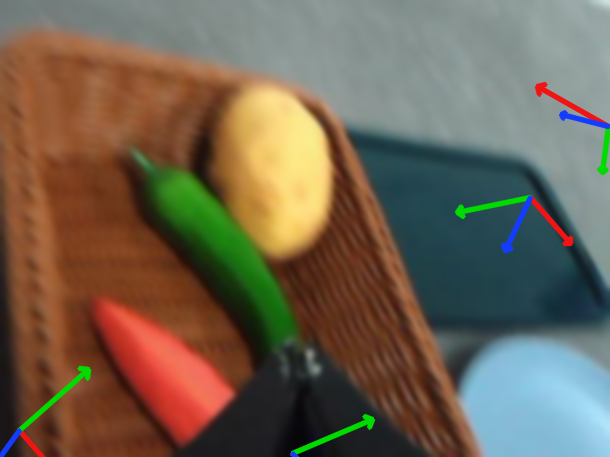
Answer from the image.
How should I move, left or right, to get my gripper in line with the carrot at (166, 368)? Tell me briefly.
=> My answer: left.
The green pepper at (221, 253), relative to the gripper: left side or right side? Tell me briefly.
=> Going by the photo, left.
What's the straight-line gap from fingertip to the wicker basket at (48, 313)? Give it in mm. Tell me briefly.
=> Around 178 mm to the wicker basket at (48, 313).
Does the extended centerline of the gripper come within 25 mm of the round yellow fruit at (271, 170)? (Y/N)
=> N
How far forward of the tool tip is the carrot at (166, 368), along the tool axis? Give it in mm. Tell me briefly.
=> Estimated 172 mm.
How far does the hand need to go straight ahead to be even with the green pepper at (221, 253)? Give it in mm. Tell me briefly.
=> Something like 236 mm.
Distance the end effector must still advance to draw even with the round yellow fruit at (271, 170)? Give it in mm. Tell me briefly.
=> 260 mm forward.
